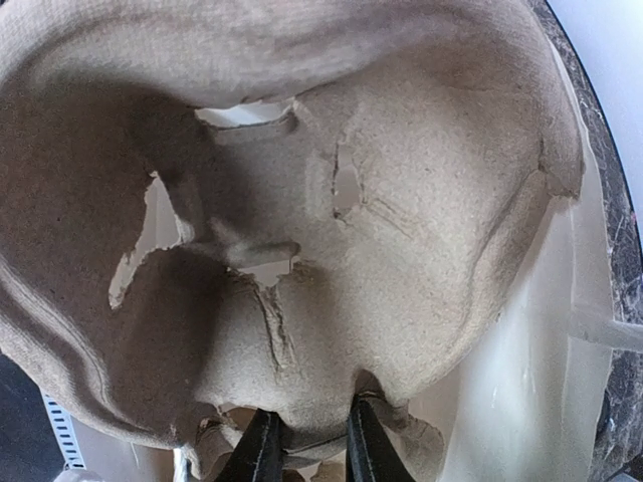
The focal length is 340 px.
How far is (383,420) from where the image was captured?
8.4 cm

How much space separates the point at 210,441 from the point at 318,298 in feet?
0.169

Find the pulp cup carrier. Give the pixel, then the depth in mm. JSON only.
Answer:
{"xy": [402, 251], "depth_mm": 80}

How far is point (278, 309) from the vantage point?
9.0cm

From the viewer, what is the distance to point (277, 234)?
0.292 feet

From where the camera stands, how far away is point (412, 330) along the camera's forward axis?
8.4 centimetres

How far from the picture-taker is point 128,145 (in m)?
0.067

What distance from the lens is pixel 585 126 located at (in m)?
0.355

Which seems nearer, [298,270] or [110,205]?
[110,205]

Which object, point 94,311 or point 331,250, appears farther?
point 331,250

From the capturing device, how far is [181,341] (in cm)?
8.2

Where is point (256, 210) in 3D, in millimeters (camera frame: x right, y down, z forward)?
(-14, -8, 84)

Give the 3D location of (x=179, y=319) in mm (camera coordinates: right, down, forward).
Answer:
(-35, 20, 84)

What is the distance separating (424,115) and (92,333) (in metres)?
0.082

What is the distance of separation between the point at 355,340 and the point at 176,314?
0.048m

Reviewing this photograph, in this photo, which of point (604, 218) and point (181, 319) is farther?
point (604, 218)

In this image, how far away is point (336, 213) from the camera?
86mm
